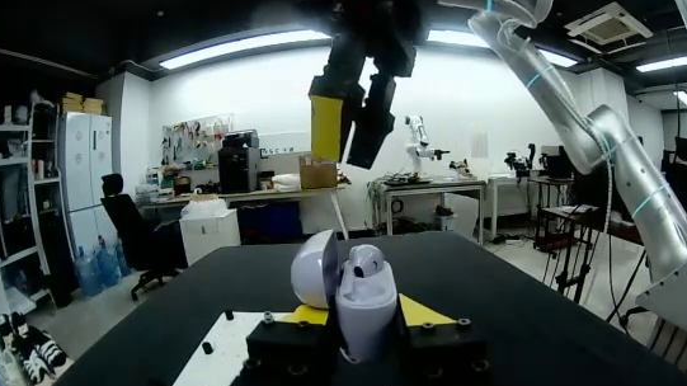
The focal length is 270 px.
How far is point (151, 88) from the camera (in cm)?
276.4
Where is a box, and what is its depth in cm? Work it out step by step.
Pixel: (319, 174)
Edges: (299, 172), (335, 170)
Apparent size = √((335 − 299)² + (172 − 170)²) = 36 px
True size ≈ 32.9 cm
Depth = focal length × true size / apparent size = 270 × 32.9 / 36 = 246.8 cm
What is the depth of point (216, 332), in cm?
27.5
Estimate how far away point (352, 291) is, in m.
0.10
